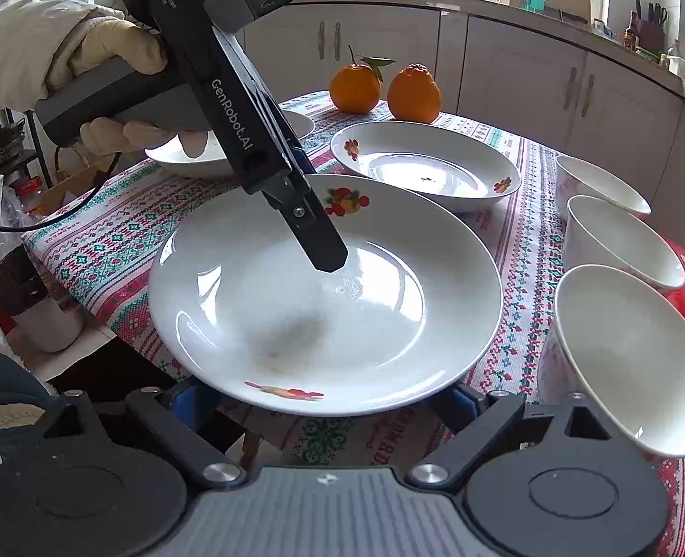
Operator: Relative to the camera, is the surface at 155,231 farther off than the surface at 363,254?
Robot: Yes
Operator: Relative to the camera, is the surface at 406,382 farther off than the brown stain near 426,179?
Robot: No
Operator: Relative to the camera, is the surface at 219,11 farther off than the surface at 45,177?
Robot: No
